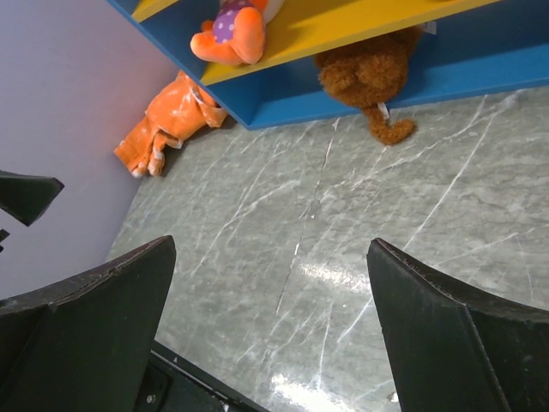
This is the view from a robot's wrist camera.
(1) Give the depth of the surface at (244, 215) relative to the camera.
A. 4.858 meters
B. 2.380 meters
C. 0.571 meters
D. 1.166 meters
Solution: C
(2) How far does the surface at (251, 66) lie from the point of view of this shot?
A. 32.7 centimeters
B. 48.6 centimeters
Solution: B
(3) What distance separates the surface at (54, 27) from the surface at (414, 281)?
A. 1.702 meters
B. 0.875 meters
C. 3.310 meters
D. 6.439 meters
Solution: B
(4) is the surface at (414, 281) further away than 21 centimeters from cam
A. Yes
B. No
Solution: B
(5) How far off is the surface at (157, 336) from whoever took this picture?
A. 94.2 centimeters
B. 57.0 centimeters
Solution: B
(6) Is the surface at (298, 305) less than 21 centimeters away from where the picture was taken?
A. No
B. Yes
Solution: A
